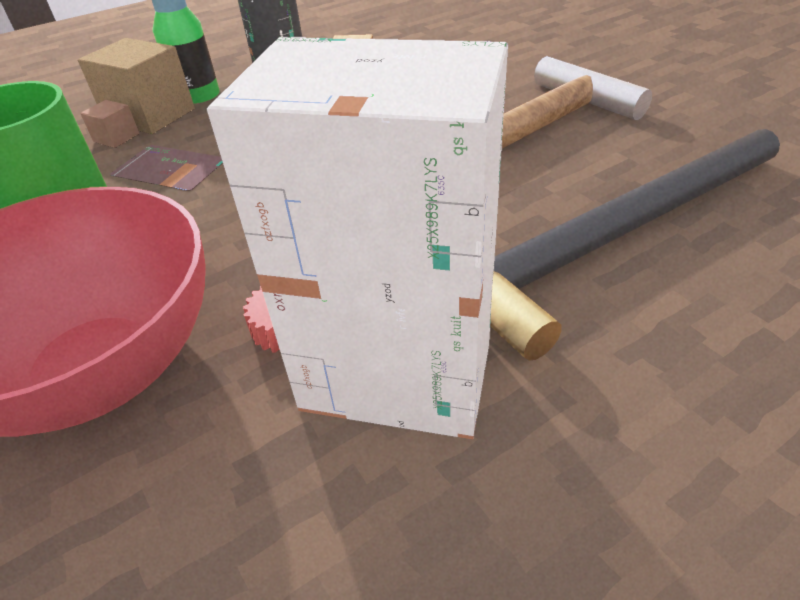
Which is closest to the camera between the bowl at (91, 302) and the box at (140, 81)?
The bowl.
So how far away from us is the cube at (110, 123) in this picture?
About 20.6 inches.
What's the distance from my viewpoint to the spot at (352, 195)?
About 8.0 inches.
